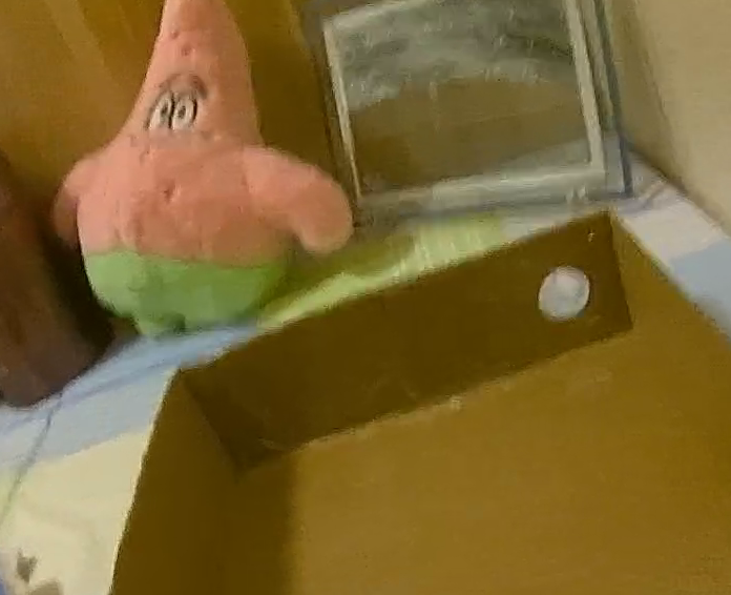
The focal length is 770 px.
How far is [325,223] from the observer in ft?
1.647

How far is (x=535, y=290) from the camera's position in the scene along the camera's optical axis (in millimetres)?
351

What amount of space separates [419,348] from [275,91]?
30.5 centimetres

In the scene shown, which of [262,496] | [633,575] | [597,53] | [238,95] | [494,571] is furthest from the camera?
[238,95]

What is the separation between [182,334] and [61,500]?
0.556 ft

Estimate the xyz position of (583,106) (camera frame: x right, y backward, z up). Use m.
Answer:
(0.133, -0.468, 0.122)

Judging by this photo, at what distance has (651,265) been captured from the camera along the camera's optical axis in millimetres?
292

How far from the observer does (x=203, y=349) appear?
0.529 metres

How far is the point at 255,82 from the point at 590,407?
380mm

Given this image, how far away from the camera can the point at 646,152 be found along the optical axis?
0.540 metres

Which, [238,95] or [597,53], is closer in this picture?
[597,53]

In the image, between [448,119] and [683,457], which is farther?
[448,119]

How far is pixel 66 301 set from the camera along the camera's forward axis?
22.58 inches

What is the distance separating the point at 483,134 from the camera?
0.515m

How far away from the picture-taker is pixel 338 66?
0.553m

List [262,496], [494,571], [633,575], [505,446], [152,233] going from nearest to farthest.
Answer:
[633,575], [494,571], [505,446], [262,496], [152,233]

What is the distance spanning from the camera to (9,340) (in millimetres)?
552

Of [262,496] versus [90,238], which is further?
[90,238]

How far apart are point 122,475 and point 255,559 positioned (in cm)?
14.6

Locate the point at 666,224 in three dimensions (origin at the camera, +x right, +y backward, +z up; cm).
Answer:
(18.0, -45.0, 4.9)

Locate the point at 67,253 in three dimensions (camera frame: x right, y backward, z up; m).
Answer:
(-0.231, -0.584, 0.040)

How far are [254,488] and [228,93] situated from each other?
28.8 cm

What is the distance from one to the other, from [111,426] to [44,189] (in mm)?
229
